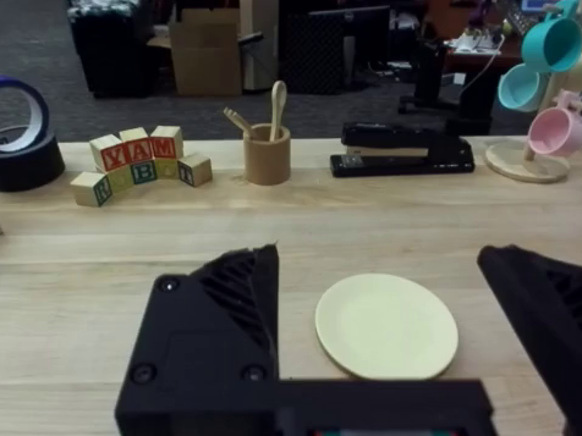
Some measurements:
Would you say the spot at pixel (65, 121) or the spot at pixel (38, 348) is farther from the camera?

spot at pixel (65, 121)

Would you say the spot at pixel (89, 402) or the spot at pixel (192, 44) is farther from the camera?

spot at pixel (192, 44)

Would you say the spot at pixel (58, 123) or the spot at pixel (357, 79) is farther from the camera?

spot at pixel (357, 79)

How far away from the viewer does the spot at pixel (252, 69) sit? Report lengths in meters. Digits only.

3.15

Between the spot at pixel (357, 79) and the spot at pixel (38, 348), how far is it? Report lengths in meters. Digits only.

3.42

